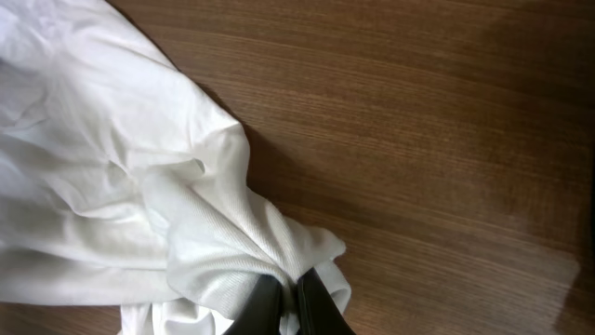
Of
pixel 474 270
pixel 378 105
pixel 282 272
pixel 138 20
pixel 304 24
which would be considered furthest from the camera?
pixel 138 20

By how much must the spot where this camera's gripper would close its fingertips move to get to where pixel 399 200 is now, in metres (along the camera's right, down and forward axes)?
(0.079, -0.009, 0.131)

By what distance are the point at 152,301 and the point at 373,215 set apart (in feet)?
0.591

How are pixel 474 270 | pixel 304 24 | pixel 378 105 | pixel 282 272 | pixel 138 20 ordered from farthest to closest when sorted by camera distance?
1. pixel 138 20
2. pixel 304 24
3. pixel 378 105
4. pixel 474 270
5. pixel 282 272

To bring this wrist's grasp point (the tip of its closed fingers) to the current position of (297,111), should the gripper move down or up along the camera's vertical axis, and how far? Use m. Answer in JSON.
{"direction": "up", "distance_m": 0.081}

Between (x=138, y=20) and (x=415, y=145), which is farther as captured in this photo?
(x=138, y=20)

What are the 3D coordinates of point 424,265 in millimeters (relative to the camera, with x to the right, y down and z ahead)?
(93, 71, 215)

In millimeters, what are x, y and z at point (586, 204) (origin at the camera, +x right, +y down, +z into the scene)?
(201, 26, 206)

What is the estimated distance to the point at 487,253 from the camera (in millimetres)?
210

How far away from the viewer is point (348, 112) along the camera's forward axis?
0.802 feet

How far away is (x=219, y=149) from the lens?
238 millimetres

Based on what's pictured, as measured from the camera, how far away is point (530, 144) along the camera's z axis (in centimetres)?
21.9

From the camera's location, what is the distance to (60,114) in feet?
0.902

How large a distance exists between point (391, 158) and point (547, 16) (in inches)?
6.50

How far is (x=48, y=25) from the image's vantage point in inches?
11.52

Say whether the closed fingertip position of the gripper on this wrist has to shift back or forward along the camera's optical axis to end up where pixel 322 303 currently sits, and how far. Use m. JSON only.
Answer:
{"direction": "back", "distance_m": 0.029}

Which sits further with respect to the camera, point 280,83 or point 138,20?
point 138,20

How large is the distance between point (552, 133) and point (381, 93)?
0.412 feet

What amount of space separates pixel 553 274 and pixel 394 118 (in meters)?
0.151

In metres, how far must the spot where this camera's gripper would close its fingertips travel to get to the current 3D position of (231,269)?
0.023

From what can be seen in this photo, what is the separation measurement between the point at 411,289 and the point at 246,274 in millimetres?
159

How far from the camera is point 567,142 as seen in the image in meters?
0.215

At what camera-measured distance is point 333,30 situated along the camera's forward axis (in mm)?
259

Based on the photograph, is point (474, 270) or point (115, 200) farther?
point (115, 200)

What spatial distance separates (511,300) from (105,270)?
305 mm

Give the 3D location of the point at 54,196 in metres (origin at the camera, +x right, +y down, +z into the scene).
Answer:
(-0.206, 0.026, 0.256)

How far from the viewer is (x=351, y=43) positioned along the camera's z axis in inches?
10.02
